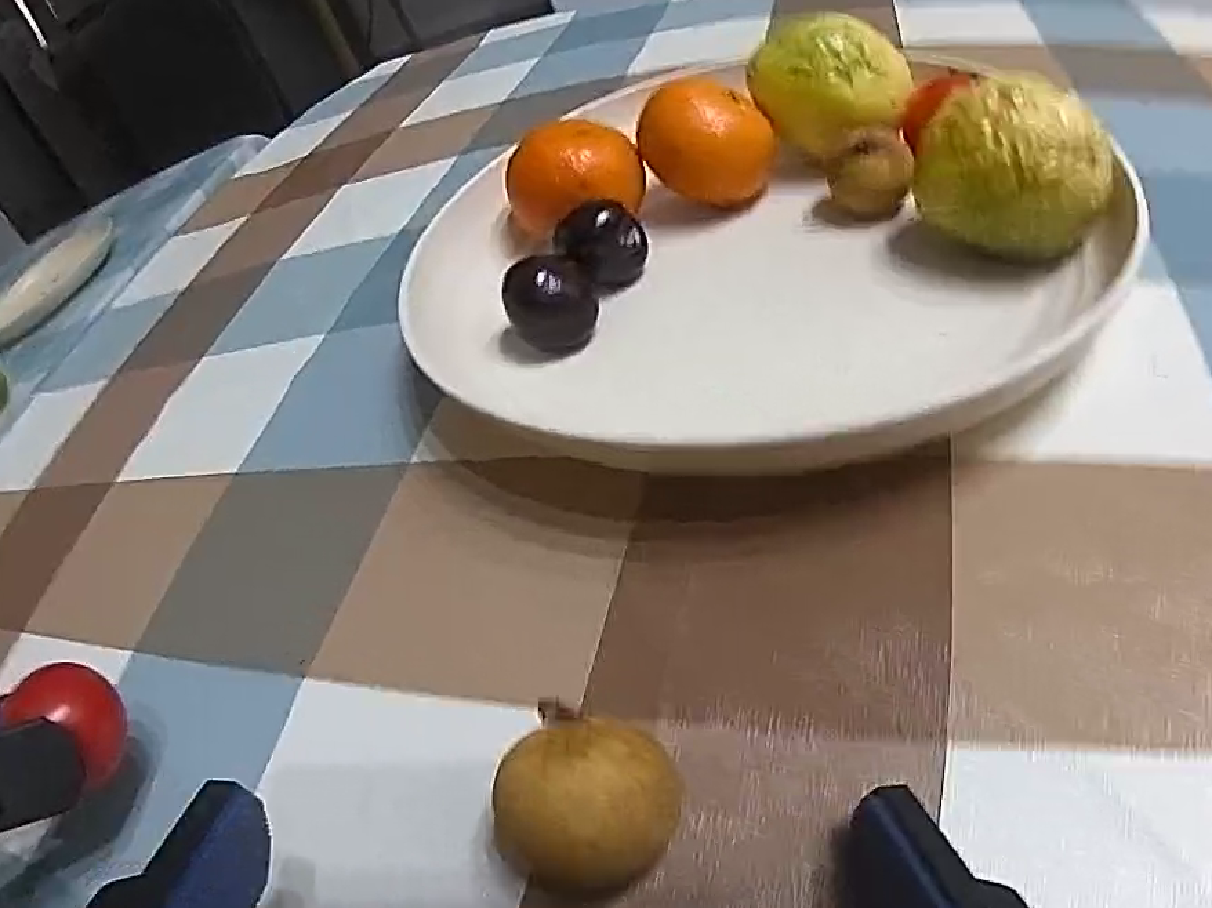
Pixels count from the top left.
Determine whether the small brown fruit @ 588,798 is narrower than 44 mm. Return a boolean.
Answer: True
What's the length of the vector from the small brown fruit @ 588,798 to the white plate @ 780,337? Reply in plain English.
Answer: Just about 130 mm.
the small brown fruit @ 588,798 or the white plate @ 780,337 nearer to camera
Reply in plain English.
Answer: Pretty sure it's the small brown fruit.
